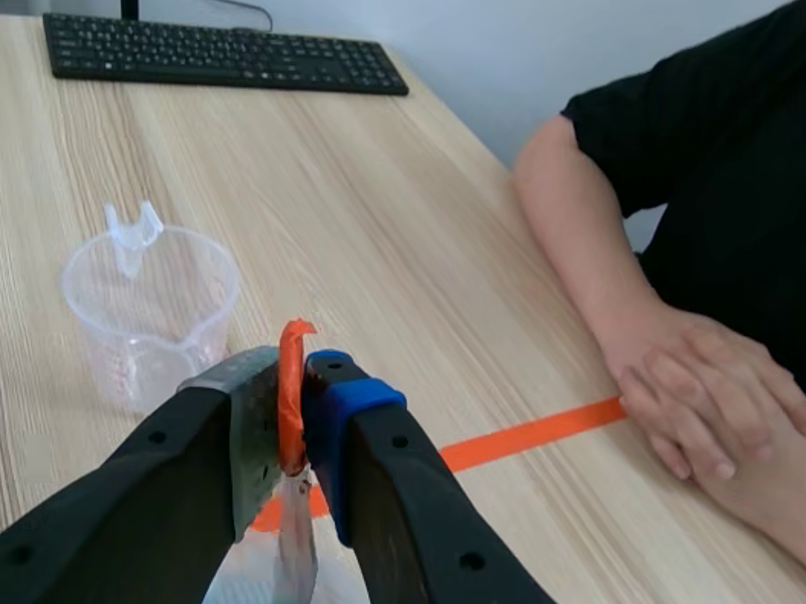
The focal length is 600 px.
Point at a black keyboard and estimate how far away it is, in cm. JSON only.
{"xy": [94, 48], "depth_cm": 63.2}
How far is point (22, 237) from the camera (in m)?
0.446
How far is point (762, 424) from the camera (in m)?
0.390
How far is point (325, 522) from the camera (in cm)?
35.1
